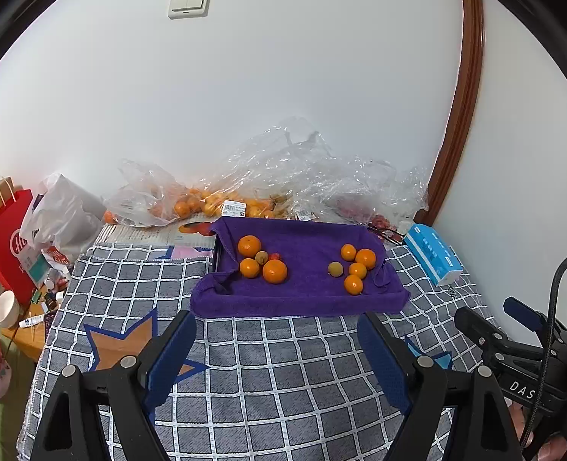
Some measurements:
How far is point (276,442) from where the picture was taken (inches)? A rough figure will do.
7 inches.
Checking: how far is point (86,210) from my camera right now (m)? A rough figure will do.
0.49 metres.
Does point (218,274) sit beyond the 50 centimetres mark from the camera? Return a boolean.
False
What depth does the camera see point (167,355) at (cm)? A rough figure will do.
7 centimetres.
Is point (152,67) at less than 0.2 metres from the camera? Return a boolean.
False
